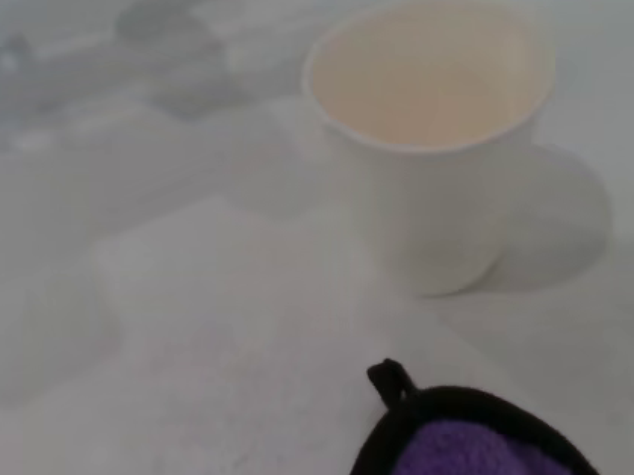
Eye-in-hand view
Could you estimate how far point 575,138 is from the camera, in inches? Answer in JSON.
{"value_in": 14.3}
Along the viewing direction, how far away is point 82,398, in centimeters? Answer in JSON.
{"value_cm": 32.2}
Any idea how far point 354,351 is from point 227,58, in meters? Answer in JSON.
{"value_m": 0.175}
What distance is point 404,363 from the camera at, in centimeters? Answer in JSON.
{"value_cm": 31.2}
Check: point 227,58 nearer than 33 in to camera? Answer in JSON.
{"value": true}
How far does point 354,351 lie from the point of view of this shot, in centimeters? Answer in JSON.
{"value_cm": 31.8}
